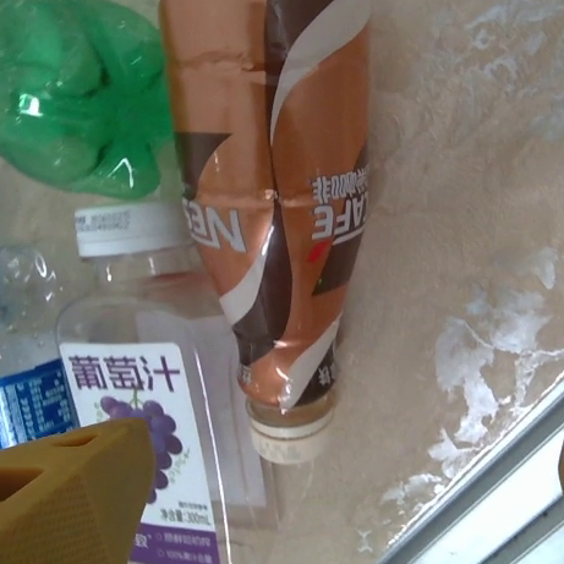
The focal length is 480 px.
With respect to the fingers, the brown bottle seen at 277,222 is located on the left.
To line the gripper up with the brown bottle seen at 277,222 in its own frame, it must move 2.5 cm up.
